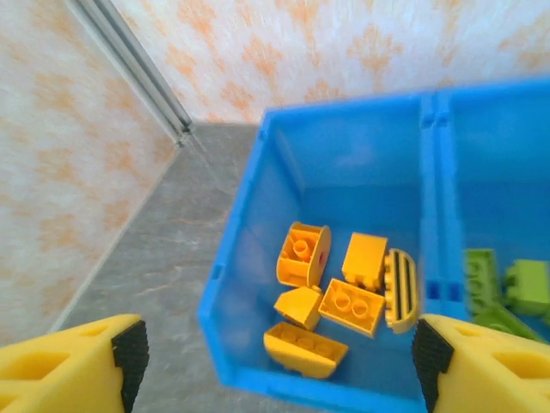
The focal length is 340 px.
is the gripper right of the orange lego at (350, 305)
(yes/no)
no
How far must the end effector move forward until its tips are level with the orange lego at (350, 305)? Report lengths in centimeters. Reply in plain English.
Estimated 14.8 cm.
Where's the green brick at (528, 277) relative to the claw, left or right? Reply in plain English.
I'm going with right.
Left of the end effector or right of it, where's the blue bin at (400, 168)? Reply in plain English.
Right for the blue bin at (400, 168).
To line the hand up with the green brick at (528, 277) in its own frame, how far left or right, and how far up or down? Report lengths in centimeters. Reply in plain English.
The in-plane displacement from the gripper axis to the green brick at (528, 277) amounts to 18.2 cm to the right and 8.2 cm down.
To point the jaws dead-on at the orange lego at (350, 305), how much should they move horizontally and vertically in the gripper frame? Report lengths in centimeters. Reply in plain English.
Shift 6.0 cm to the right and 12.9 cm down.
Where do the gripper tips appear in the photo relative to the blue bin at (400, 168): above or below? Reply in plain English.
The gripper tips appear below the blue bin at (400, 168) in the photo.
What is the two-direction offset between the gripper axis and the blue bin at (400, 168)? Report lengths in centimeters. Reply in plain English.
The sideways and vertical offset from the gripper's axis to the blue bin at (400, 168) is 12.3 cm to the right and 4.4 cm down.
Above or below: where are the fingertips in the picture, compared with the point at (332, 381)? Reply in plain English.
The fingertips appear above the point at (332, 381) in the picture.
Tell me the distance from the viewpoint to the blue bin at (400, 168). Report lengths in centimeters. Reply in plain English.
Its depth is about 33.9 cm.
